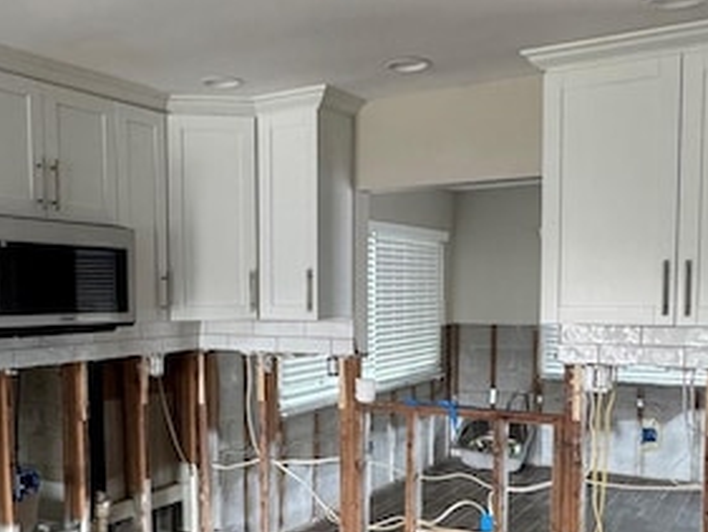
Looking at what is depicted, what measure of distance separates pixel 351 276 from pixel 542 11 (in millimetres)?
1690

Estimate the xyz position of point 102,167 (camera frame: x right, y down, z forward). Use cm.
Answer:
(-116, -44, 370)

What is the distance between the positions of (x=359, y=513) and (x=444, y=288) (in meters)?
4.01

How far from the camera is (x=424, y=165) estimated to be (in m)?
4.11

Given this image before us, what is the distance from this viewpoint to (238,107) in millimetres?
4144

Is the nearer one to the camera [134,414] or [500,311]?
[134,414]

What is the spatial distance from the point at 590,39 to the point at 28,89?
2226 millimetres

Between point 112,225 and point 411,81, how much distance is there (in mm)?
1519

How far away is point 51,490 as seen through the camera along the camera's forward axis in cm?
450

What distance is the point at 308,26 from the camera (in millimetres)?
3076

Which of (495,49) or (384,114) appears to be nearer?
(495,49)

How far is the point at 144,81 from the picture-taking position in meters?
3.82

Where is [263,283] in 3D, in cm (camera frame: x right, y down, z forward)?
(-47, 10, 413)

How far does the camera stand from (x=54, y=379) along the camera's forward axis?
15.0 feet

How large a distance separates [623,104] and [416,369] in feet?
14.6

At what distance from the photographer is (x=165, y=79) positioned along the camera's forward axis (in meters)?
3.77

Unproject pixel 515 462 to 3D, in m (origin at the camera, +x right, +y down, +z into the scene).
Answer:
(1.53, 1.91, 7.90)

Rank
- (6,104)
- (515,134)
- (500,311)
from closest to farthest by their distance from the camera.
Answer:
(6,104)
(515,134)
(500,311)

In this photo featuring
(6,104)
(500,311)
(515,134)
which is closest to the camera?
(6,104)

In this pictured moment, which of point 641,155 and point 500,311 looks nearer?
point 641,155

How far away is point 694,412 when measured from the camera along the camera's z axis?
729cm

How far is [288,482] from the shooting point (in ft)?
18.2

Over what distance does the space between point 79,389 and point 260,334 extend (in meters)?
1.00
